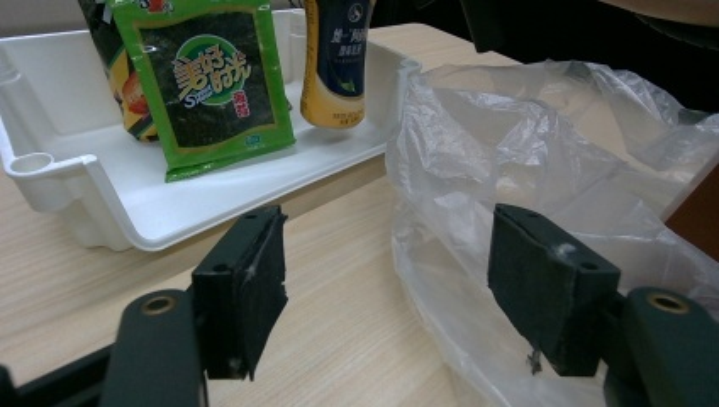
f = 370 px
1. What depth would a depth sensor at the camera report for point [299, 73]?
It's roughly 447 millimeters from the lens.
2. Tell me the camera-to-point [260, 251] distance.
Looks like 80 millimeters.
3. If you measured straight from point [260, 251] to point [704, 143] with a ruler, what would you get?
The distance is about 349 millimeters.
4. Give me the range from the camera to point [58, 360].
The depth is 185 millimeters.
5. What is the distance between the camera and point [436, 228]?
Maybe 197 millimeters.
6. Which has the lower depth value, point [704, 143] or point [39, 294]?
Point [39, 294] is nearer.
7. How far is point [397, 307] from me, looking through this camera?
230 millimeters from the camera.
